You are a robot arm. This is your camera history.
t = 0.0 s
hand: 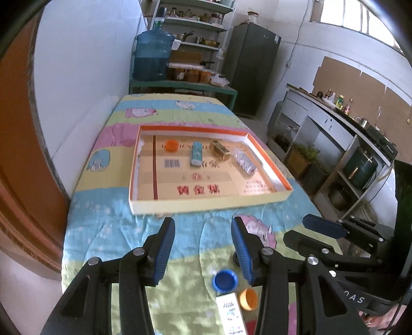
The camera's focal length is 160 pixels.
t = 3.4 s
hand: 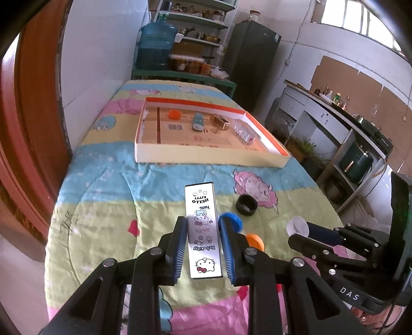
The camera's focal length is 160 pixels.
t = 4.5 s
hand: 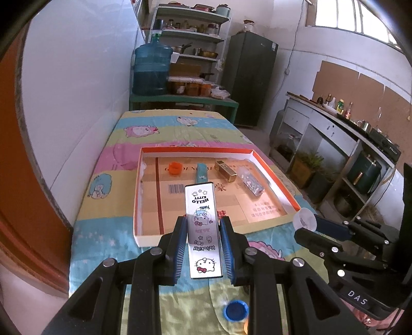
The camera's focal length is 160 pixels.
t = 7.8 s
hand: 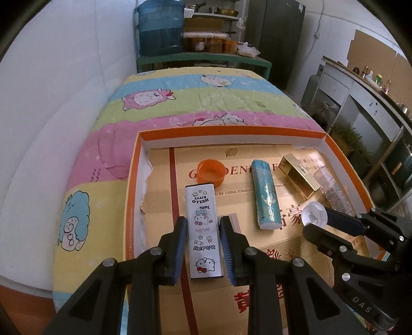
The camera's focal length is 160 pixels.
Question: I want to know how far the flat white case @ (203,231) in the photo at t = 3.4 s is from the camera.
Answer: ~11.5 centimeters

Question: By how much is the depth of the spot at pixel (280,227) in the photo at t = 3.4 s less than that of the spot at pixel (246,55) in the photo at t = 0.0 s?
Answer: 134.5 centimeters

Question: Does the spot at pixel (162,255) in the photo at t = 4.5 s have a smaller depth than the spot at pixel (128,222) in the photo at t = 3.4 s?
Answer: Yes

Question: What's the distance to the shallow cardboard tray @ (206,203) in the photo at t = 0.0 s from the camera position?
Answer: ~23.2 centimeters

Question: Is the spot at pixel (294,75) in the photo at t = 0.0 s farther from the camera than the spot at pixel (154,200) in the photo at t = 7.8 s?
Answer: Yes

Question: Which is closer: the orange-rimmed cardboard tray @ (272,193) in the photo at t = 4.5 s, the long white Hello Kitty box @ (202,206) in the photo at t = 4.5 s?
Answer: The long white Hello Kitty box

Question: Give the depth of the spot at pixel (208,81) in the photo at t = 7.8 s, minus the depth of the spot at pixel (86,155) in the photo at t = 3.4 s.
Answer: 16.9 centimeters

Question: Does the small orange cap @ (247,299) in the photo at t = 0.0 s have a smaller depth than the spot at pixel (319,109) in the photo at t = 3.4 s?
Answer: Yes

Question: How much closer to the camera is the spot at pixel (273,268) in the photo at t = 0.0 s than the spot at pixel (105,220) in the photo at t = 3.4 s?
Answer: 8.2 centimeters

